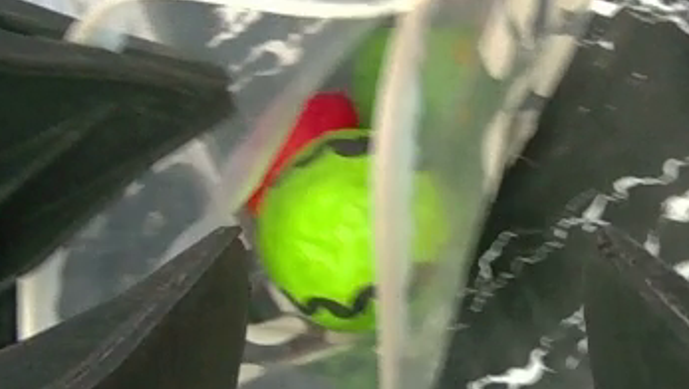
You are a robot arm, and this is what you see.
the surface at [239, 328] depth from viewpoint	15 cm
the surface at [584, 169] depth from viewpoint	40 cm
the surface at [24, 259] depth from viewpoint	22 cm
